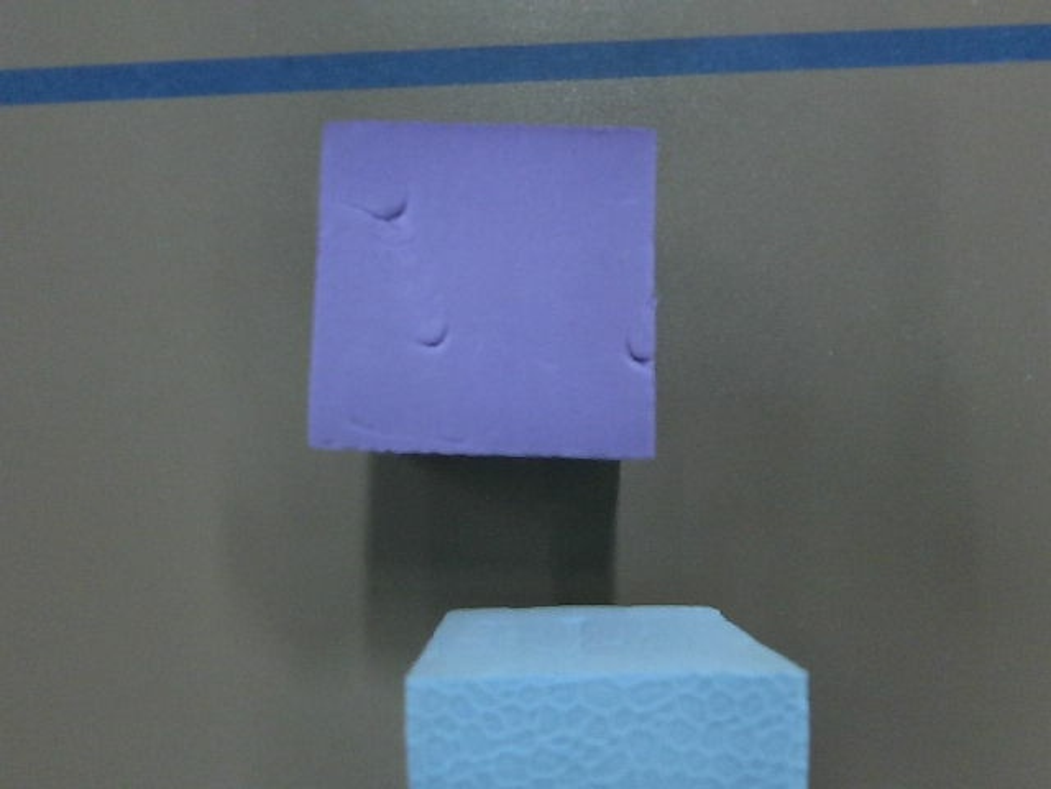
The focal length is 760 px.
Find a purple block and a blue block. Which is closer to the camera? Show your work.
Purple block: at (483, 290), depth ≈ 13.6 cm
Blue block: at (603, 697), depth ≈ 10.8 cm
Depths: 10.8 < 13.6
Answer: blue block
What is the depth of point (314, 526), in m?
0.194
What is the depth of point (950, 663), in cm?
18.7
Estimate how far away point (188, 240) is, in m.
0.200
